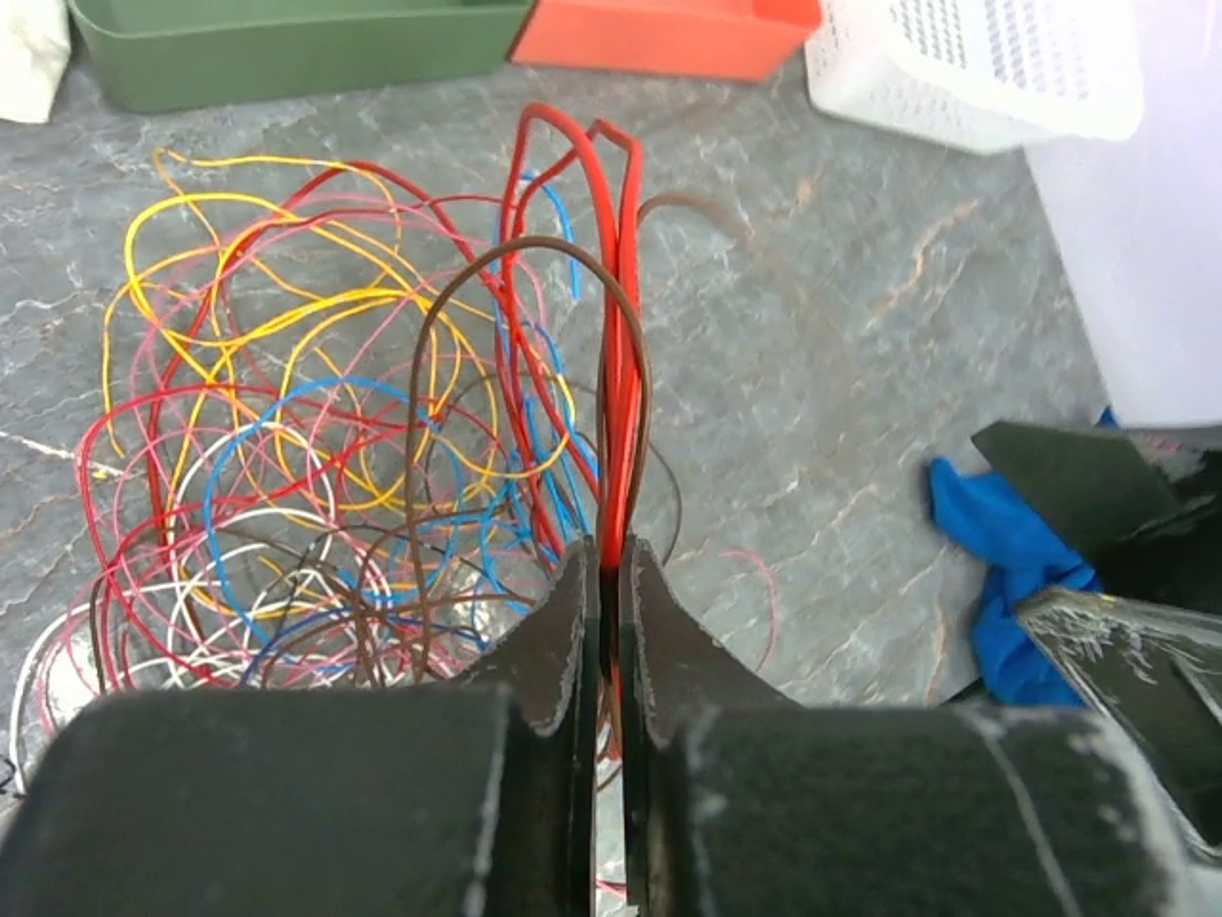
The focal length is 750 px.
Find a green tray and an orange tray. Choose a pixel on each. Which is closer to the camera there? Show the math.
Green tray: pixel (167, 56), depth ≈ 31.2 cm
Orange tray: pixel (722, 39), depth ≈ 45.5 cm
Depths: 31.2 < 45.5
Answer: green tray
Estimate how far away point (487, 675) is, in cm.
8.1
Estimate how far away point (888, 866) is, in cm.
2.9
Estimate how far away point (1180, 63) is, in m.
0.57
